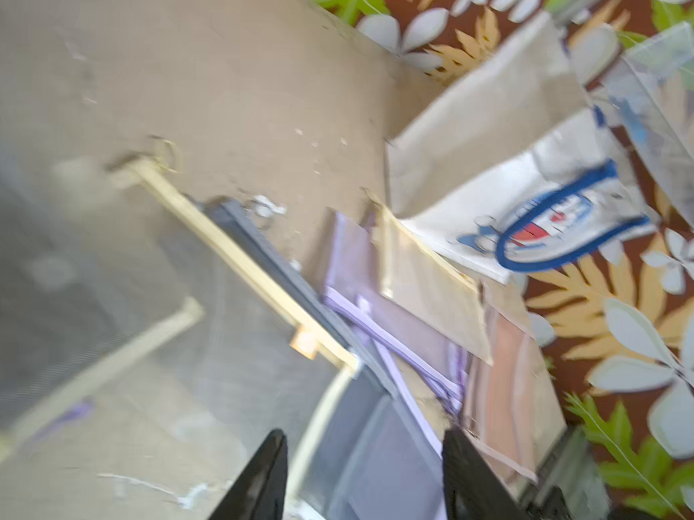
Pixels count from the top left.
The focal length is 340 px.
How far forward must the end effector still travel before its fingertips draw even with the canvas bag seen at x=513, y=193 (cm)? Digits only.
32.2

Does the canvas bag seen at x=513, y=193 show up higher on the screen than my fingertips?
yes

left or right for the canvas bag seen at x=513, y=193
right

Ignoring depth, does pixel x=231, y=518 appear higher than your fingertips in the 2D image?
no

